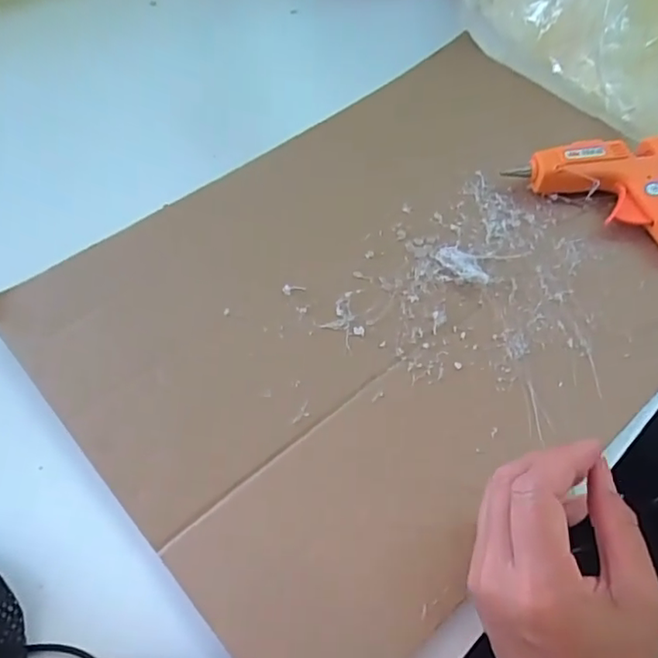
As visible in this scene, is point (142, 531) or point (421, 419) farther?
point (421, 419)

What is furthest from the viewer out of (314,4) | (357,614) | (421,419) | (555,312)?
(314,4)

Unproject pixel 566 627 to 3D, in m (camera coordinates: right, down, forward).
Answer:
(0.092, 0.117, 0.212)

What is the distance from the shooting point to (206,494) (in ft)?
1.05

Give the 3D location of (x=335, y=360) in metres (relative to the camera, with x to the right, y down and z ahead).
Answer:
(0.004, 0.023, 0.375)

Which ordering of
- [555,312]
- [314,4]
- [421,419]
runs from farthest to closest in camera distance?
[314,4] > [555,312] > [421,419]

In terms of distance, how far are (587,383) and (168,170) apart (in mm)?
744

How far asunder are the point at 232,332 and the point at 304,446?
97mm

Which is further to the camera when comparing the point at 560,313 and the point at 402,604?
the point at 560,313

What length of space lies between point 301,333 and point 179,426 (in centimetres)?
10.0

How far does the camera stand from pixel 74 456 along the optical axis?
1.093ft

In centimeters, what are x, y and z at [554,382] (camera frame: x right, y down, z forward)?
(14.5, 3.6, 36.4)

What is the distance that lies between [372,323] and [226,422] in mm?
119

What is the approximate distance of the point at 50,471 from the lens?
33.4 centimetres

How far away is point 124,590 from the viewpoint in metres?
0.29

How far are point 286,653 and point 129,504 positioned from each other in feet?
0.39

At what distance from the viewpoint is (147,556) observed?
0.983 feet

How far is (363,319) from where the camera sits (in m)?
0.39

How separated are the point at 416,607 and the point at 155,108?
0.74 metres

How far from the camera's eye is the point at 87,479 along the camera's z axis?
326 millimetres

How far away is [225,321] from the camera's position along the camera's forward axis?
38.9cm

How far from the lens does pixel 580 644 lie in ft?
0.70

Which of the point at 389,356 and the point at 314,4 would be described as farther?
the point at 314,4
